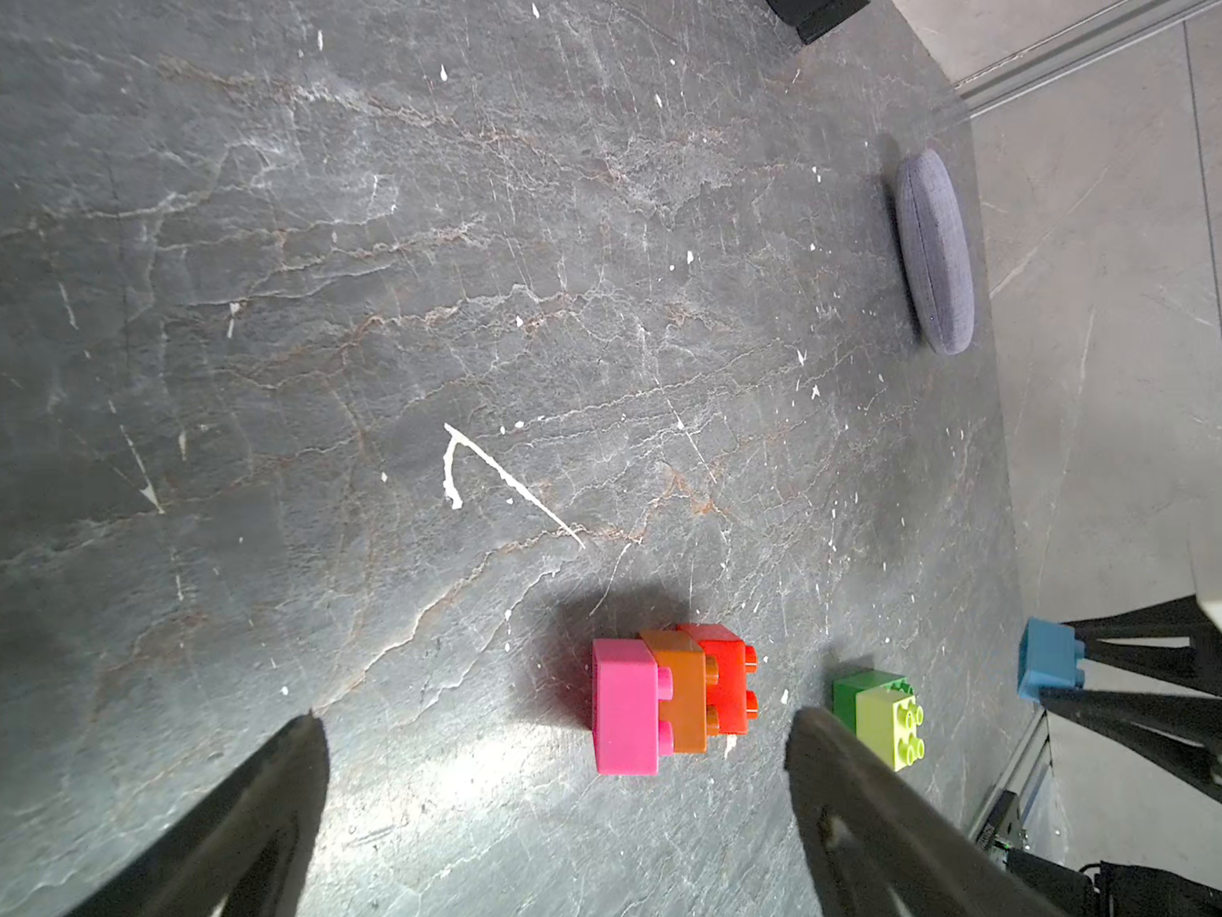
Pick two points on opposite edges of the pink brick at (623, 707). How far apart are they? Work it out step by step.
Real size ≈ 2.0 cm
Edge pixels: (593, 707), (657, 707)
Size in the image = 657 - 593 = 64 px
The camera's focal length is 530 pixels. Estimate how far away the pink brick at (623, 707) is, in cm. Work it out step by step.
Depth = focal length × real size / size in the image = 530 × 2.0 / 64 = 16.6 cm
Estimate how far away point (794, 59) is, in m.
0.35
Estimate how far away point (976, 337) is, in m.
0.60
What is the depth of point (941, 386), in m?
0.50
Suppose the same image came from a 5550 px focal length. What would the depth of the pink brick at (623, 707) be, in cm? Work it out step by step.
Depth = focal length × real size / size in the image = 5550 × 2.0 / 64 = 173.4 cm
